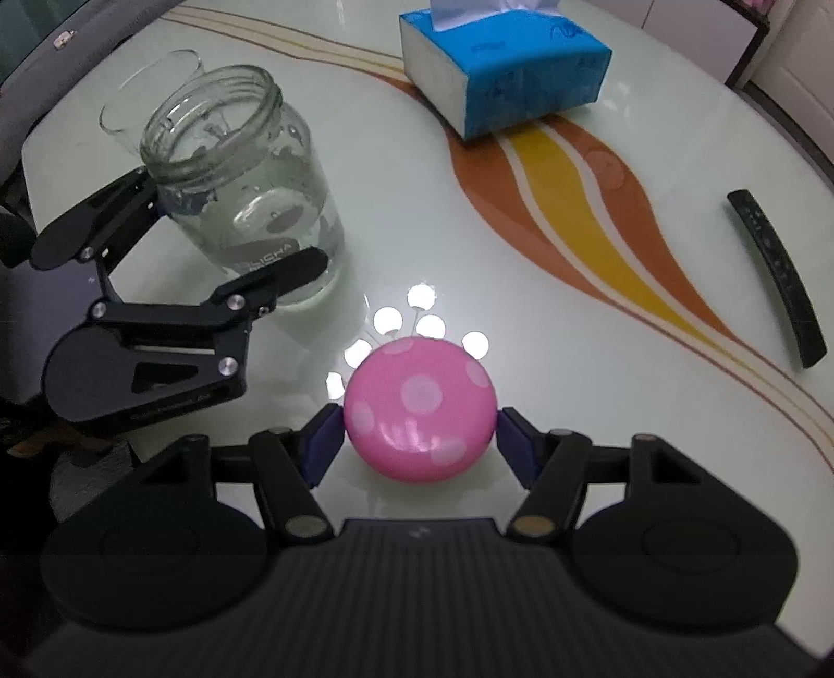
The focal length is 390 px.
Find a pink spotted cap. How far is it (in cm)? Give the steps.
Pixel: (421, 406)
Endpoints: (344, 409), (497, 409)
Apparent size = 497 − 344 = 153 px
Real size ≈ 5.5 cm
Depth = focal length × real size ÷ apparent size = 390 × 5.5 ÷ 153 = 14.0 cm
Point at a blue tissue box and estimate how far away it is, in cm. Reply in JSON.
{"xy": [490, 74], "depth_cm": 20.1}
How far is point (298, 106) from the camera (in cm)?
28.1
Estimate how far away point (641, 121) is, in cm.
28.0
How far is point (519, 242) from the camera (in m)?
0.239
